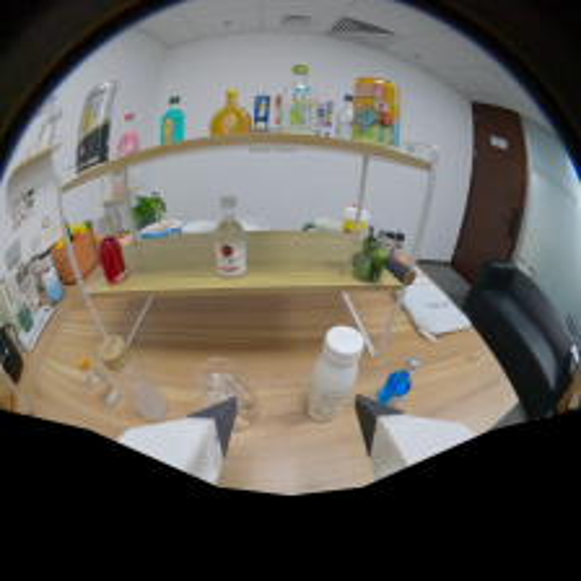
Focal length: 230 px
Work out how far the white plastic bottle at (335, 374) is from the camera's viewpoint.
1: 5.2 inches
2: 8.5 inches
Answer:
2
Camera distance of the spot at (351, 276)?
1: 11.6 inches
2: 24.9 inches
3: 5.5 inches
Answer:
1
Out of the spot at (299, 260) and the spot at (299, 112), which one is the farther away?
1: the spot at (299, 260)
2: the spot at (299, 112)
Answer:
1
